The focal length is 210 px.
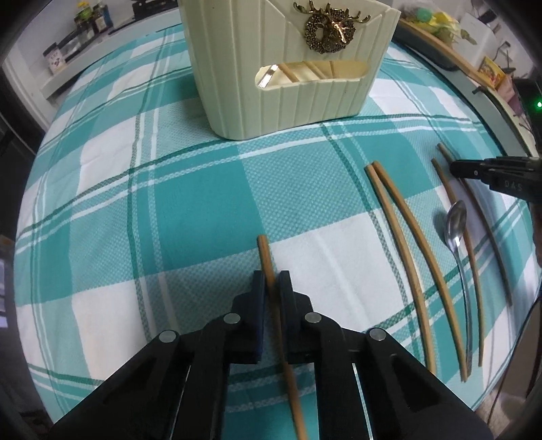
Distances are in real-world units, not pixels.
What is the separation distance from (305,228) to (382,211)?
6.3 centimetres

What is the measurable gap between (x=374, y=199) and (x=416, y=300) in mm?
83

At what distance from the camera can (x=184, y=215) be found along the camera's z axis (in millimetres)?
137

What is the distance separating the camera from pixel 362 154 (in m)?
0.16

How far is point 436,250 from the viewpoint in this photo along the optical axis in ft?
0.43

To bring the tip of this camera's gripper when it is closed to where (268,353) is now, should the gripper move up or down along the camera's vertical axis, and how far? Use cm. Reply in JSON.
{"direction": "down", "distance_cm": 4.2}

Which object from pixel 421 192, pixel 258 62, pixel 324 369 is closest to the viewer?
pixel 324 369

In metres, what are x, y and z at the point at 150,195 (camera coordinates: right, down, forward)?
(-0.092, -0.022, 0.142)

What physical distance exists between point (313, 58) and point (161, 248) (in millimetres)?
164

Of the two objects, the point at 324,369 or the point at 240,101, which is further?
the point at 240,101

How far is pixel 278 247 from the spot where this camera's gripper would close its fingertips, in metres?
0.02

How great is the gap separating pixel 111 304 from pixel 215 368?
11.4 cm

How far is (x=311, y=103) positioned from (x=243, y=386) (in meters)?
0.21

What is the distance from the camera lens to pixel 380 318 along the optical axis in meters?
0.11

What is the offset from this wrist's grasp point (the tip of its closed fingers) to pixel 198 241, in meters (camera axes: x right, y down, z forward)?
(-0.046, -0.023, 0.000)

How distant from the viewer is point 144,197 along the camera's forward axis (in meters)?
0.14

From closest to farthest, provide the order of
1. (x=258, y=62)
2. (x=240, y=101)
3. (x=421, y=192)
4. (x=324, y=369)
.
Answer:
1. (x=324, y=369)
2. (x=258, y=62)
3. (x=240, y=101)
4. (x=421, y=192)

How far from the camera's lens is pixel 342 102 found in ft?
0.51

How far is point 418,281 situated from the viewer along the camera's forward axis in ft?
0.39

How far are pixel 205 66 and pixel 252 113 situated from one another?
0.05 m

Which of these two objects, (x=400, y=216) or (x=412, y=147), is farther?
(x=412, y=147)

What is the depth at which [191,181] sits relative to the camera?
146 mm

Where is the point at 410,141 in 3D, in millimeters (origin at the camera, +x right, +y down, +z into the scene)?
(148, -87, 171)

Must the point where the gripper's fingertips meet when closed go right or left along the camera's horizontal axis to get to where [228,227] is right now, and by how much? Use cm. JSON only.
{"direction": "left", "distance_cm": 2.6}

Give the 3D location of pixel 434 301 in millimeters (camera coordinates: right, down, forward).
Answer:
(128, 60, 116)

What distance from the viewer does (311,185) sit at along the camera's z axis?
0.15m

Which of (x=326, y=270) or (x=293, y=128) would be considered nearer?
(x=326, y=270)
